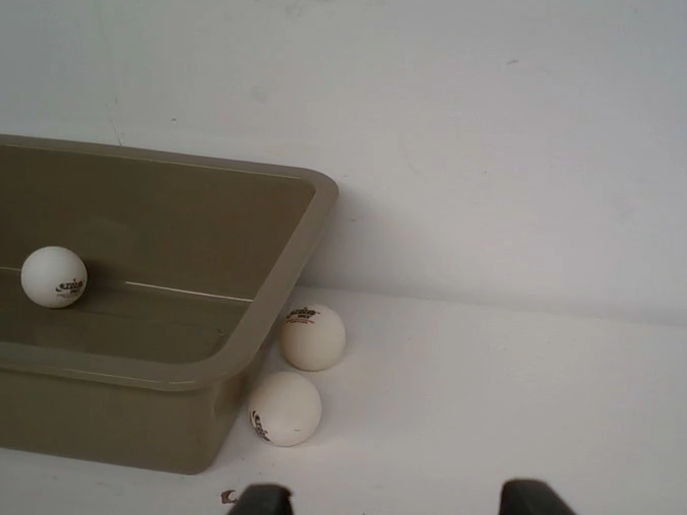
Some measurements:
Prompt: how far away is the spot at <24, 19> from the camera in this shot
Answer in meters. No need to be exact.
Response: 0.61 meters

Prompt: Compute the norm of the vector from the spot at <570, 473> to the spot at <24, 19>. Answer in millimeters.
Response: 438 millimeters

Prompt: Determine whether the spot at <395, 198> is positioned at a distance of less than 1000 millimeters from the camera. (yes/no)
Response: yes

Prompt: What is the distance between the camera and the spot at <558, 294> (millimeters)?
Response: 634 millimeters

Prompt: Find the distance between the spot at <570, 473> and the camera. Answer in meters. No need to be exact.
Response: 0.49 meters

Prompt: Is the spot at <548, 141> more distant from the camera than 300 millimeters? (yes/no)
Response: yes

